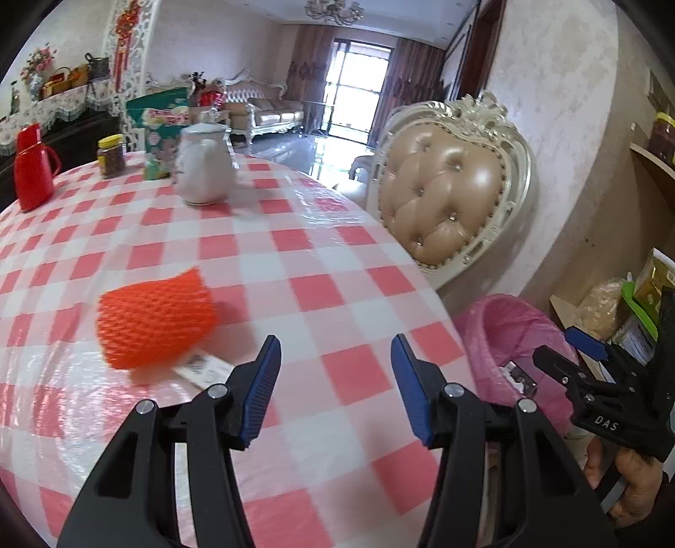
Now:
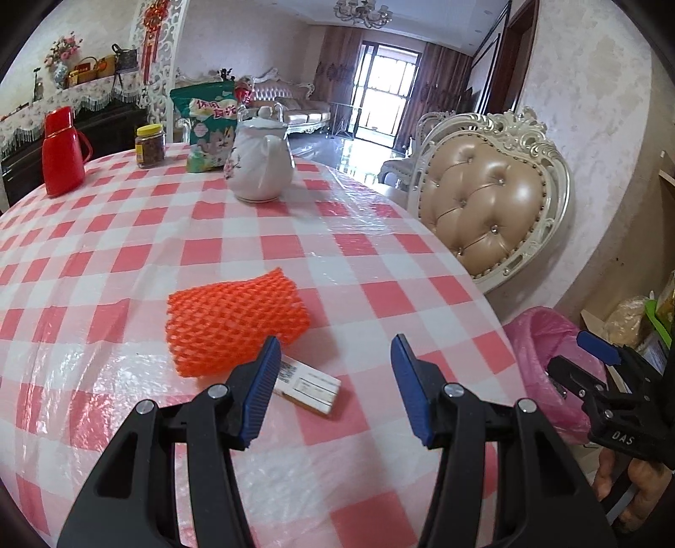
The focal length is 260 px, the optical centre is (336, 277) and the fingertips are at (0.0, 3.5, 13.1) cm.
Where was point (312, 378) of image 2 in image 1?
[222, 371]
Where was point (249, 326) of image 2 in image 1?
[158, 320]
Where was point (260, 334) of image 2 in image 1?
[168, 328]
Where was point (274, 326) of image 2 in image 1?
[182, 320]
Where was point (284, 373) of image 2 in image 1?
[196, 366]
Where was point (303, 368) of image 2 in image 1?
[214, 361]
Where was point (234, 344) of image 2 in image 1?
[147, 337]
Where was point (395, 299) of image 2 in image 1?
[325, 292]
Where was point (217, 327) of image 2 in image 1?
[132, 322]
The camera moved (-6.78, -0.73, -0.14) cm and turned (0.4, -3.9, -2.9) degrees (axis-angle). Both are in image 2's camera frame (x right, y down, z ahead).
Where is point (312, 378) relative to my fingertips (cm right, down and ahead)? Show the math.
In image 1: (222, 371)
Lens distortion: too large to triangulate
Depth ≈ 20.2 cm
Right of the camera ≈ -2.0 cm
Down from the camera ≈ 8.4 cm
From the fingertips = (right, down, depth) − fingertips = (-2.0, 8.4, 20.2) − (0.0, 3.5, 13.1) = (-2.0, 4.9, 7.1) cm
Between the fingers? no
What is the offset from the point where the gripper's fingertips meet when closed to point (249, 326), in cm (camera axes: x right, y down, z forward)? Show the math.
In image 1: (158, 320)
Lens distortion: too large to triangulate
Depth ≈ 18.1 cm
Right of the camera ≈ -6.4 cm
Down from the camera ≈ 3.6 cm
From the fingertips = (right, down, depth) − fingertips = (-6.4, 3.6, 18.1) − (0.0, 3.5, 13.1) = (-6.4, 0.1, 5.0) cm
Between the fingers? no
